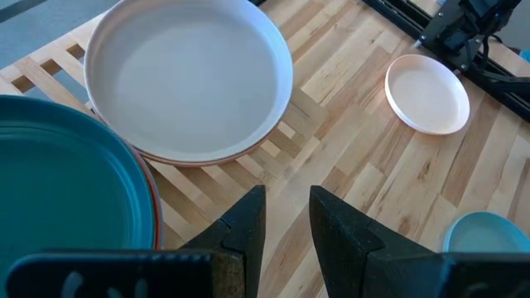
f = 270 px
<question>Am I, at my fingertips, closer than 9.7 centimeters to the teal plate at (76, 199)? Return a boolean.</question>
<answer>false</answer>
